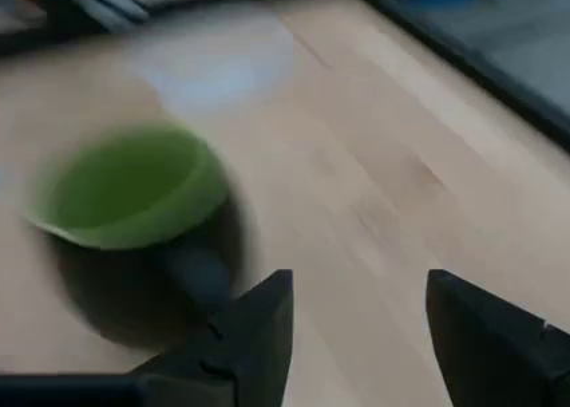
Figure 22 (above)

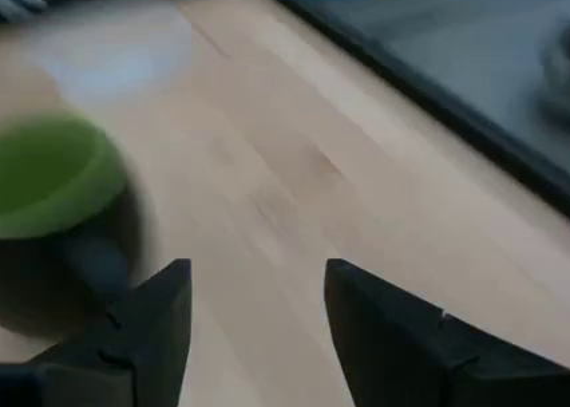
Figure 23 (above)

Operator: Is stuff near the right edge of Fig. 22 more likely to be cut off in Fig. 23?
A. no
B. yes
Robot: A
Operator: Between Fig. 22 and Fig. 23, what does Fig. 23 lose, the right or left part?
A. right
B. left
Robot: B
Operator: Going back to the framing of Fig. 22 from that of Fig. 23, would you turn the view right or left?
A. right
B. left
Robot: B
